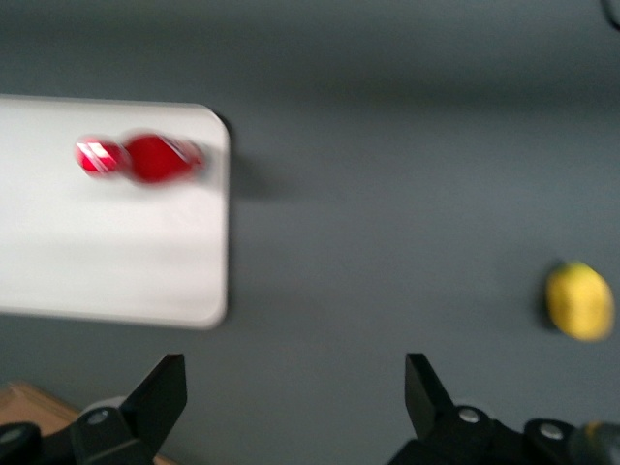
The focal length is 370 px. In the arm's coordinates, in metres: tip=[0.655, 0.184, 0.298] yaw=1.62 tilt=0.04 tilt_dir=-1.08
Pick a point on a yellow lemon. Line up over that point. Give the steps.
Yellow lemon: at (579, 299)
Spot straight below the gripper: (316, 240)
Gap right in the picture ≈ 0.287 m
Gap up in the picture ≈ -0.061 m
Picture right, in the arm's axes = (cos(yaw), sin(yaw)) = (cos(1.62), sin(1.62)) = (-0.049, 0.999)
Picture up, in the arm's axes = (-sin(yaw), cos(yaw)) = (-0.999, -0.049)
Move = gap right × picture right + gap up × picture up = 0.287 × (-0.049, 0.999) + (-0.061) × (-0.999, -0.049) = (0.047, 0.290) m
Target = tip + move = (0.655, 0.184) + (0.047, 0.290) = (0.702, 0.474) m
Length of the move = √(0.047² + 0.290²) = 0.294 m
Lined up before moving (within 0.02 m)? 0.294 ≥ 0.02, so no
